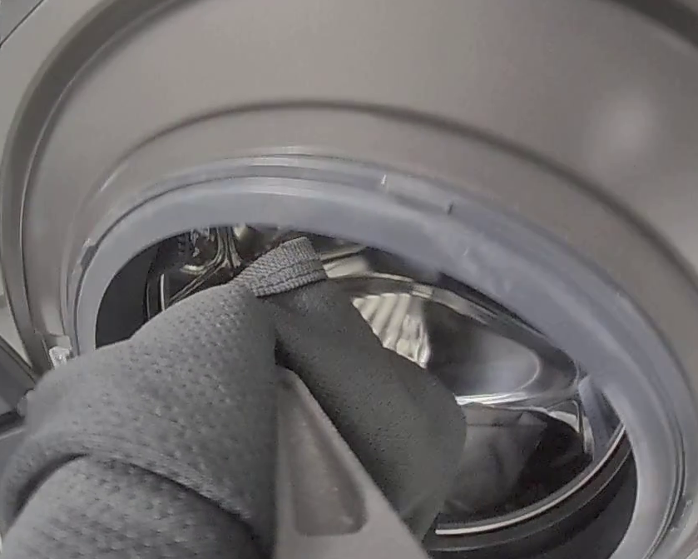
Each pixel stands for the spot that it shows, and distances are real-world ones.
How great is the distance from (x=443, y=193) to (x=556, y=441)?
346 millimetres

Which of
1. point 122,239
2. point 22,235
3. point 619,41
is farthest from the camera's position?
point 22,235

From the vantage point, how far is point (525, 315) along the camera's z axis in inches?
5.14

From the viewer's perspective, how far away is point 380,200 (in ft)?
0.416

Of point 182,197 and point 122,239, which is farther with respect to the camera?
point 122,239

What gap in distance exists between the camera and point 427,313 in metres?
0.526

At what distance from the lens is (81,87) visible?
0.147 meters

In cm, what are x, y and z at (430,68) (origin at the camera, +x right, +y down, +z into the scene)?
(2.4, -5.4, 10.8)

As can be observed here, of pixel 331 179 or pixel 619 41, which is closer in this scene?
pixel 619 41

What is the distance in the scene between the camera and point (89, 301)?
0.690 ft

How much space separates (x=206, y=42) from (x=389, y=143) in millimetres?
69

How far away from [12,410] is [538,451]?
401 mm

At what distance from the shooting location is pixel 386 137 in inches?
4.85

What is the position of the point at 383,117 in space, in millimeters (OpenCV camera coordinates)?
(11, -45, 121)

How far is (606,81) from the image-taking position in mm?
95

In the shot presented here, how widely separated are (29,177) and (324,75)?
18.3 cm

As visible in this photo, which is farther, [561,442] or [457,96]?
[561,442]

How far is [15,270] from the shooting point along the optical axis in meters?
0.238

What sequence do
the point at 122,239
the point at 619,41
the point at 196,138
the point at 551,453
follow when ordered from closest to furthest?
the point at 619,41, the point at 196,138, the point at 122,239, the point at 551,453

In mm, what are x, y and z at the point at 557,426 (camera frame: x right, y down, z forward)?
(185, 135, 389)

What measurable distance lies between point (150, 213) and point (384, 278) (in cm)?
33.6

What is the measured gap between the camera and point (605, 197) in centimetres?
11.3
